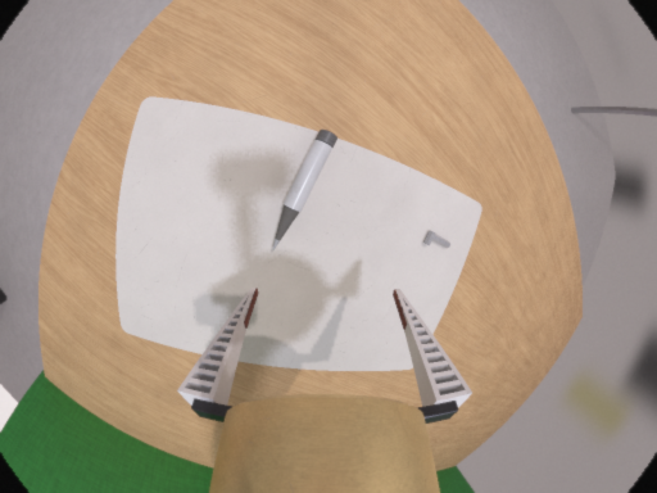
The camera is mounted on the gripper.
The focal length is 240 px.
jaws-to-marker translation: 17 mm left, 60 mm up and 62 mm forward
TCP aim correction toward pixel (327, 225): 2 mm right and 16 mm up
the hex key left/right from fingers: 118 mm right
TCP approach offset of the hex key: 90 mm
